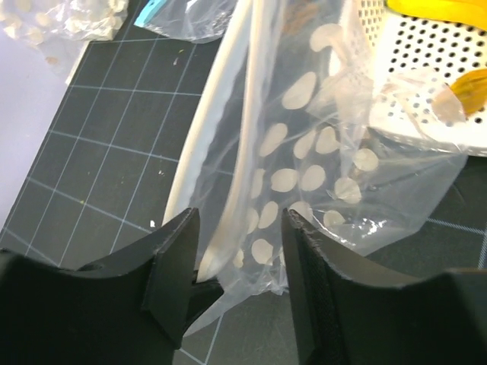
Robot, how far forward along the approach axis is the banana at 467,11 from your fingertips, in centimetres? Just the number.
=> 22.3
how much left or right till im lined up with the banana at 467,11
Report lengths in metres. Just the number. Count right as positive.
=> 0.213
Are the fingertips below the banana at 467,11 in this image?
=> yes
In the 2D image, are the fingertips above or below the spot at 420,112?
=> below
